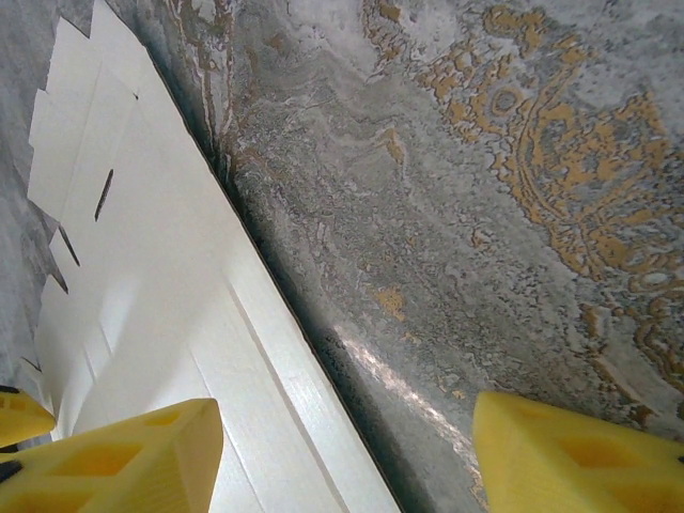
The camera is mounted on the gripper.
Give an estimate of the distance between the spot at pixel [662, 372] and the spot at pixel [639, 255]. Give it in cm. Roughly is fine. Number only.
2
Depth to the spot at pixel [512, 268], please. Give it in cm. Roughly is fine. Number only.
9
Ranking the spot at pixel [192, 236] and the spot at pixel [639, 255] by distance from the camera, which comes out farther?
spot at pixel [192, 236]
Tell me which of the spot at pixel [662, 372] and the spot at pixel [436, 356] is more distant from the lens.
spot at pixel [436, 356]
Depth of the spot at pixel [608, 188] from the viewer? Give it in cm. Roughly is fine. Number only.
7
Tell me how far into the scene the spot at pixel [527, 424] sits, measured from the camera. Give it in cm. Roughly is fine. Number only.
7
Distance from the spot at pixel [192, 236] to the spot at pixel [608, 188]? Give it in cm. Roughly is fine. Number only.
14
